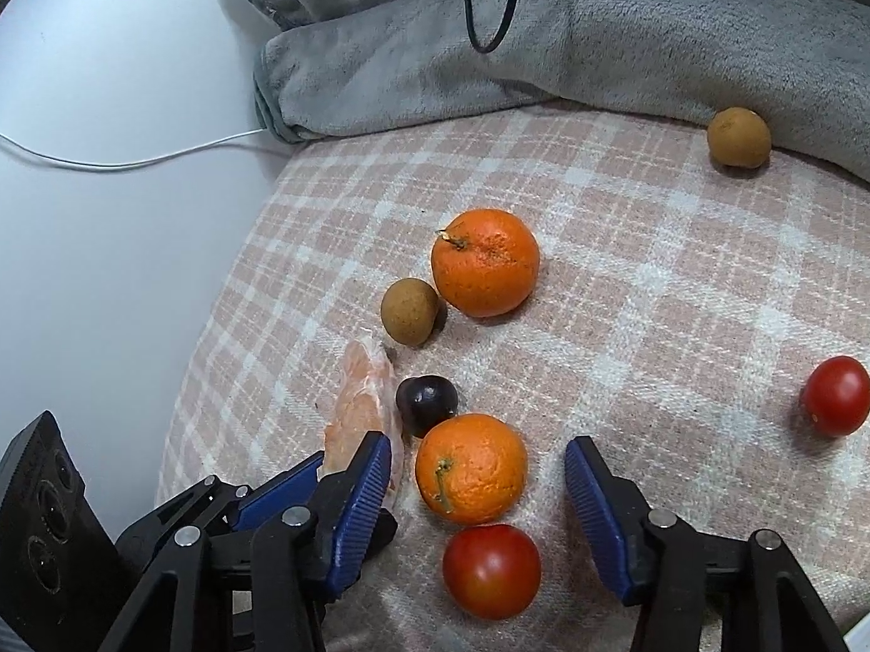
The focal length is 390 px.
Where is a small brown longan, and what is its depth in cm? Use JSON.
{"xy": [410, 311], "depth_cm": 15.1}
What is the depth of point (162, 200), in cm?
22.5
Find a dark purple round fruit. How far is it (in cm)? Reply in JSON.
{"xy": [425, 405], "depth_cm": 13.4}
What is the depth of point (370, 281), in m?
0.190
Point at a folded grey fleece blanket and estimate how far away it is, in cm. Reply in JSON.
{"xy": [596, 44], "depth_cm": 12.4}
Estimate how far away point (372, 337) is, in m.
0.178
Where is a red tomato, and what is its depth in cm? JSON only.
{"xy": [491, 572], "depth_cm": 9.7}
